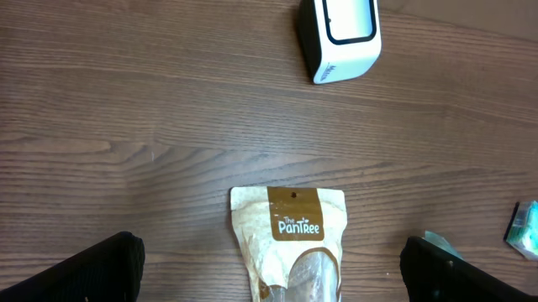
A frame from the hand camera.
Query: What lateral correction lines the TCP up with the brown PanTree snack pouch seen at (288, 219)?
Result: right 0.021 m
Query: How far forward, along the gripper's axis, is the brown PanTree snack pouch from the tips of the jaws?
Result: about 0.178 m
